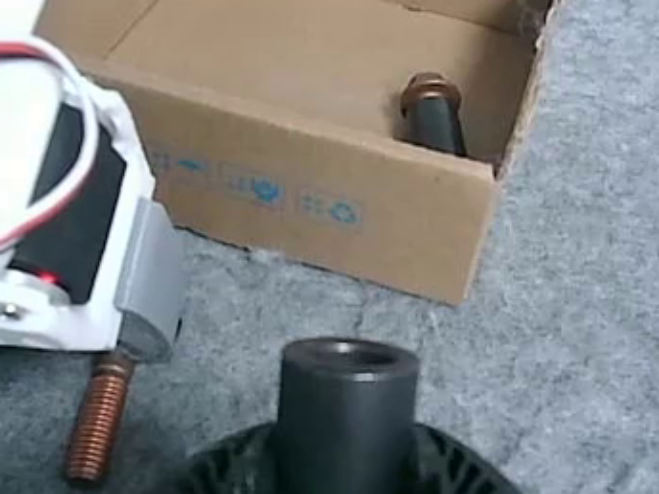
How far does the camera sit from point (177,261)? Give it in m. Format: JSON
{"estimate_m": 0.197}

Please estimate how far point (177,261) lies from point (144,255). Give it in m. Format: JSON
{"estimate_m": 0.018}

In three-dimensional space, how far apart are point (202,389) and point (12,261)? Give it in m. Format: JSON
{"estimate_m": 0.085}

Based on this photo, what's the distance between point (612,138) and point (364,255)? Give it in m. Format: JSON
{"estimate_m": 0.116}

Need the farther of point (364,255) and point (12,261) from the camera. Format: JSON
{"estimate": "point (364,255)"}

